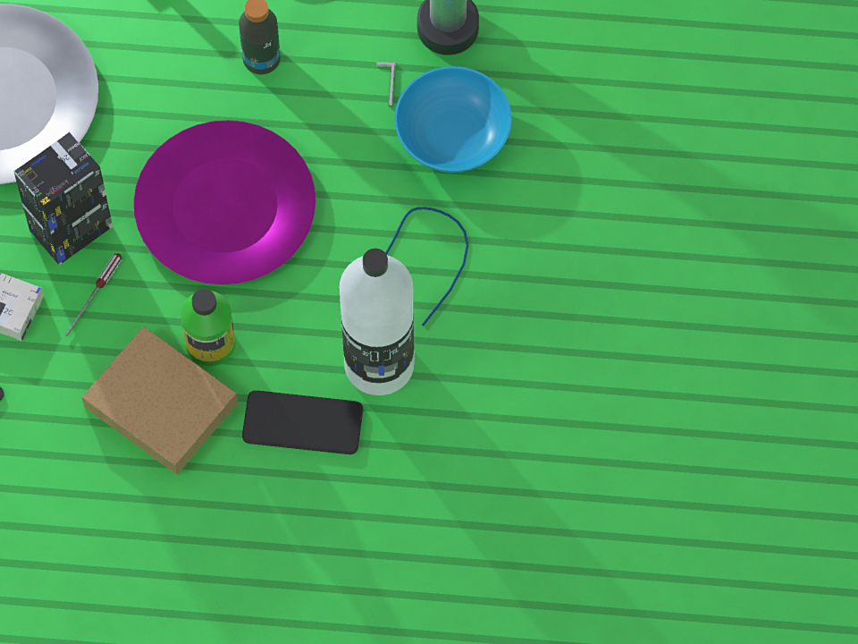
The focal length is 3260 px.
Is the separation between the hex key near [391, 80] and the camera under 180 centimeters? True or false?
false

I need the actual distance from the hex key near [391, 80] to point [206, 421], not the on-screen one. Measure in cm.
54

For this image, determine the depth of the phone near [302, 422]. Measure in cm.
406

